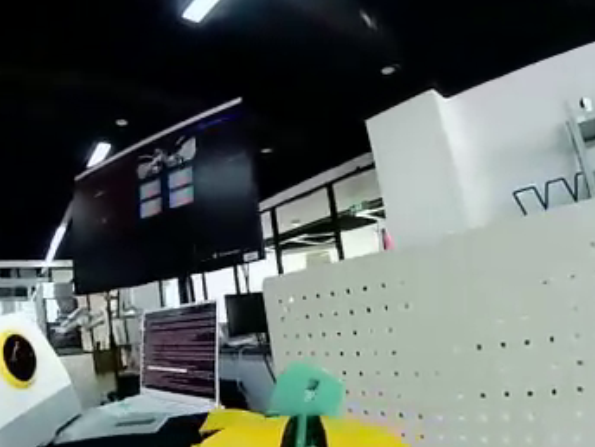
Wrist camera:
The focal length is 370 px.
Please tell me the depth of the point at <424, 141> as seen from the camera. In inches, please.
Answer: About 109.7 inches.
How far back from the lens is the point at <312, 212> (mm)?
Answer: About 4629 millimeters.
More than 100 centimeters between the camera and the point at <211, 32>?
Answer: Yes.
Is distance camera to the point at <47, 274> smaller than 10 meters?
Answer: Yes.
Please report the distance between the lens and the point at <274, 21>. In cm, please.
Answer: About 219.9 centimeters.
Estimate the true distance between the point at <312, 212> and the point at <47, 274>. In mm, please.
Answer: About 4226 millimeters.
